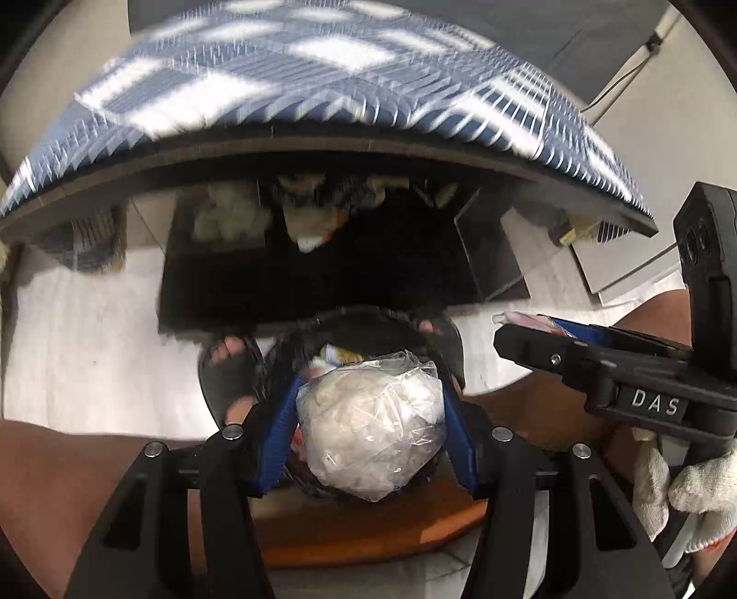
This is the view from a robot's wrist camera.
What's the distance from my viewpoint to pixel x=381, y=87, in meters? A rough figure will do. 0.15 meters or so.
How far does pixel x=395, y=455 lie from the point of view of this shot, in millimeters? It's about 81 millimeters away.
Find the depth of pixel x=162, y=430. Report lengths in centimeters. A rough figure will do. Its depth is about 37 centimeters.
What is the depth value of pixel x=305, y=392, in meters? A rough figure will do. Approximately 0.10 meters.
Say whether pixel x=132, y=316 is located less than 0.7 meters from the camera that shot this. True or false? True
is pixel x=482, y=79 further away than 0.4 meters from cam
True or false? False
